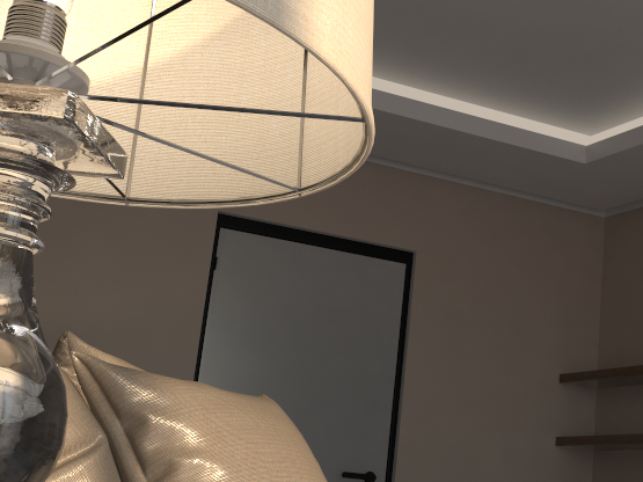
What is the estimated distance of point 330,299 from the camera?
4953mm

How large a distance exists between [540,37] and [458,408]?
1.91 metres

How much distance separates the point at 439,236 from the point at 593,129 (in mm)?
944

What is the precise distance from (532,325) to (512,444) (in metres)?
0.63

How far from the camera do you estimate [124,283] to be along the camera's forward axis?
4618 mm

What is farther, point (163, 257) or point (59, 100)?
point (163, 257)

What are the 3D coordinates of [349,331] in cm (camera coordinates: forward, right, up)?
(494, 14, -44)

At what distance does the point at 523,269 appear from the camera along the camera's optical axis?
17.3ft

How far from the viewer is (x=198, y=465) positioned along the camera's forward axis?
62.4 inches

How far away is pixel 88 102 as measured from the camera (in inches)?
37.2

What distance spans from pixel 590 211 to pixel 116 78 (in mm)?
4813

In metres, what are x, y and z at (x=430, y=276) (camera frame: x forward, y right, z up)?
(5.08, 0.55, -0.18)

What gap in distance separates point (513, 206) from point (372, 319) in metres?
1.01

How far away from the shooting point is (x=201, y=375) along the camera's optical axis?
468cm

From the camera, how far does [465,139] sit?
467 centimetres

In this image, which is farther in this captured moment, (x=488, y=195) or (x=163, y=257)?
(x=488, y=195)

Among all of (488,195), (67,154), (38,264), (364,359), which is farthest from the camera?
(488,195)

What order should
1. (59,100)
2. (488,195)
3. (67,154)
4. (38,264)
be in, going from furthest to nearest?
(488,195)
(38,264)
(67,154)
(59,100)

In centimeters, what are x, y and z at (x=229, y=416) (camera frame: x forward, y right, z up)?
(168, -15, -29)

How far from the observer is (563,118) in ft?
15.5

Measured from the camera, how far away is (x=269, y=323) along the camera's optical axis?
4831mm

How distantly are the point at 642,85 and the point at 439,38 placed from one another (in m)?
0.92

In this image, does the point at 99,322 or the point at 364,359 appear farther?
the point at 364,359
